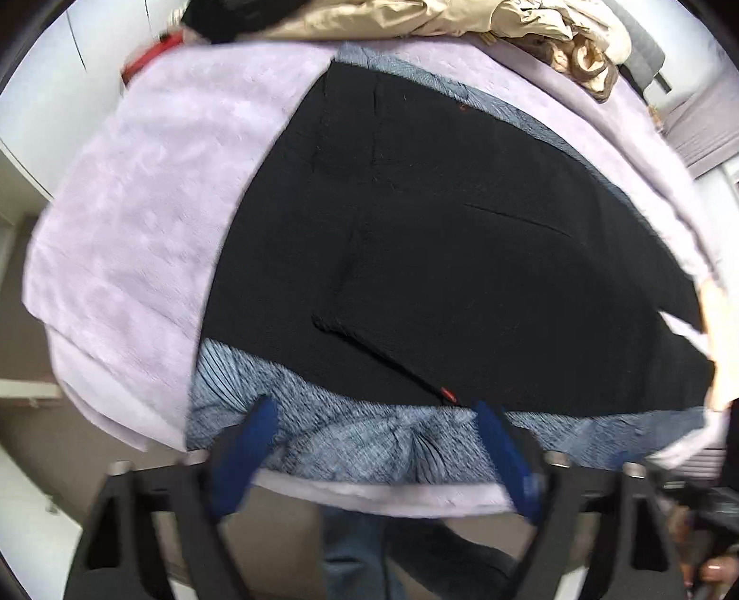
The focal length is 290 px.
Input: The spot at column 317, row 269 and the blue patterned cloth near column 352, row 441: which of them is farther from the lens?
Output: spot at column 317, row 269
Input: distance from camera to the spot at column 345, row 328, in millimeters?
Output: 154
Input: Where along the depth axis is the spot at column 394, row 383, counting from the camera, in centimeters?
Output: 15.2
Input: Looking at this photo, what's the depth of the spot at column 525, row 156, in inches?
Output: 9.3
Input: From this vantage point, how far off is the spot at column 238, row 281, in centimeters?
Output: 14.8
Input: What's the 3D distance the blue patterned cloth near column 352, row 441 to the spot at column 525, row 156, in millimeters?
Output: 289
